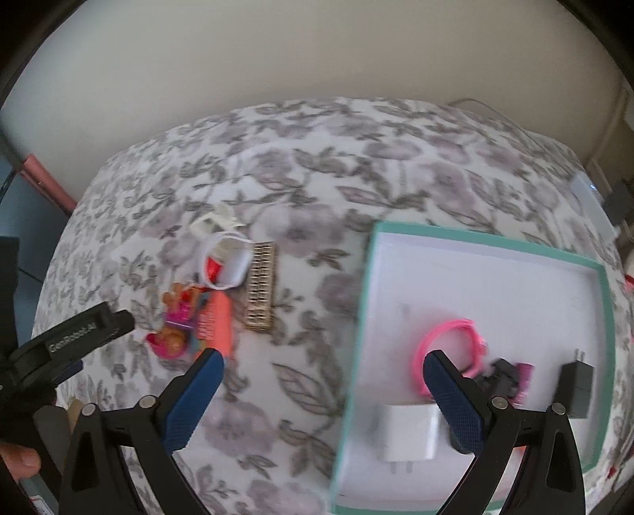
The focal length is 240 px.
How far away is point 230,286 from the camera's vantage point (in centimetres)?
20.9

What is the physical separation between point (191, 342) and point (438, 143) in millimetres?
366

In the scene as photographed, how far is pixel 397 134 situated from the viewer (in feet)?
0.899

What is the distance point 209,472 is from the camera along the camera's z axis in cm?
15.8

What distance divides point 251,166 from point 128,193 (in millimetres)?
304

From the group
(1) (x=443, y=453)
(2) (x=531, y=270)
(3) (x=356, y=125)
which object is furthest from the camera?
(3) (x=356, y=125)

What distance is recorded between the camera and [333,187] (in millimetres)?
253

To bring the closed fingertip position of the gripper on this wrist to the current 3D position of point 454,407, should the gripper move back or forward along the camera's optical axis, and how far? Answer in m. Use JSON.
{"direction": "back", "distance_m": 0.057}

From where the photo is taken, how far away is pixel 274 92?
0.362 meters

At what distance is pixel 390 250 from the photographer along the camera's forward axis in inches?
8.30

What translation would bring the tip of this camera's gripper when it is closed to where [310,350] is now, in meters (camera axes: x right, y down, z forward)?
(-0.010, 0.022, 0.065)

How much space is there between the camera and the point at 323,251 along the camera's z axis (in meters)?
0.226

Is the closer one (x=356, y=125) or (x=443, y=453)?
(x=443, y=453)

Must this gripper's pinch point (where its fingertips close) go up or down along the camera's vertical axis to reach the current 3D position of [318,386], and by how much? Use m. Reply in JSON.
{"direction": "down", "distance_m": 0.049}

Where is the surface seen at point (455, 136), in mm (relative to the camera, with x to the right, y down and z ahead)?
(189, -201, 262)

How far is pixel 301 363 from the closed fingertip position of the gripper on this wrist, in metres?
0.072

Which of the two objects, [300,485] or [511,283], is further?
[511,283]

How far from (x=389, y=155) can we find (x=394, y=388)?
0.252m

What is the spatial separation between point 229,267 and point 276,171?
5.38 inches

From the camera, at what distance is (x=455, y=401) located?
0.238 feet

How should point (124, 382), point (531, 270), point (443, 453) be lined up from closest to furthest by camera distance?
point (443, 453)
point (531, 270)
point (124, 382)

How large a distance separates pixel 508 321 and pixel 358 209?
6.91 inches

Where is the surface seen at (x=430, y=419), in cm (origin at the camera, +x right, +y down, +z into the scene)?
(7.2, 9.3, 13.1)

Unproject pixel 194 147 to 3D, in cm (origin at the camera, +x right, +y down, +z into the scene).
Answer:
(-23.2, -24.0, 35.4)

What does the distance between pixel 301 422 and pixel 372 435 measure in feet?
0.189

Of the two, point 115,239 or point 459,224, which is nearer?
point 459,224

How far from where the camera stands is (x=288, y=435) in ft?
0.551
